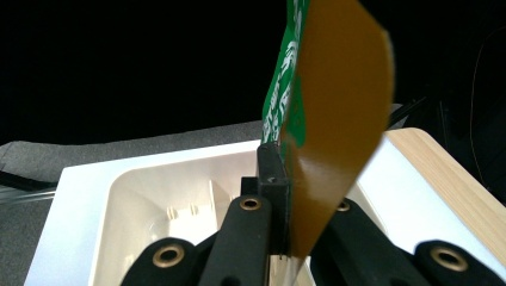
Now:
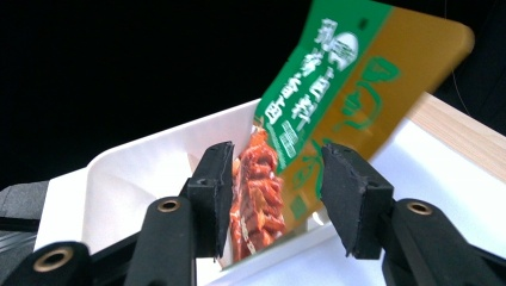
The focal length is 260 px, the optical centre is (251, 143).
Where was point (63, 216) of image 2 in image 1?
[72, 210]
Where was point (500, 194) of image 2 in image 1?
out of view
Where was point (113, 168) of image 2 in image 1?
[134, 183]
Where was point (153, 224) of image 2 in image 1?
on the gripper
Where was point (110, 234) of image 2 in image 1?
[121, 252]
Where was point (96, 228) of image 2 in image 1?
[110, 248]
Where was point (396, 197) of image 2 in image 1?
hidden
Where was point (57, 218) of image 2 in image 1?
[66, 212]
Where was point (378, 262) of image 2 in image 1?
out of view
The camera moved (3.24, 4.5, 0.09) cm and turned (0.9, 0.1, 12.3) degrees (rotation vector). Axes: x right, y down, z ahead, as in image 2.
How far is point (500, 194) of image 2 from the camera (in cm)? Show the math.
Match in image 1: out of view, so can't triangulate
Depth by eye ~ 27.7 cm
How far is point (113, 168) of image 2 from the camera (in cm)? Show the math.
Match in image 1: (134, 183)
Lens distortion: small
Corrected for the turn = (134, 183) rotated by (-0.9, -0.1, -12.3) degrees = (145, 211)
Shift in y = 211 - 168 = 43 px
Pixels from centre = 211 - 143 = 68 px
Depth = (focal length * move down - pixels from centre * move ahead) / shift = (260 * 4.5 - 68 * 0.09) / 43 = (1170 - 6.12) / 43 = 1163.88 / 43 = 27.1 cm
